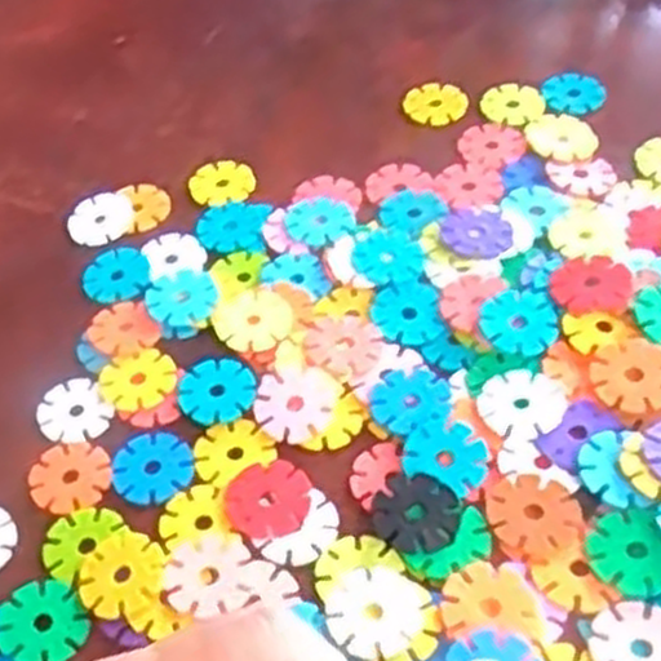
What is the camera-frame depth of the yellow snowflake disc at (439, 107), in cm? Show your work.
Edges: (400, 104), (469, 104)
Real size parallel to the image plane ≈ 3.6 cm
Apparent size = 469 - 400 = 69 px
Focal length ≈ 1030 px
Distance from the camera = focal length × real size / apparent size = 1030 × 3.6 / 69 = 53.7 cm
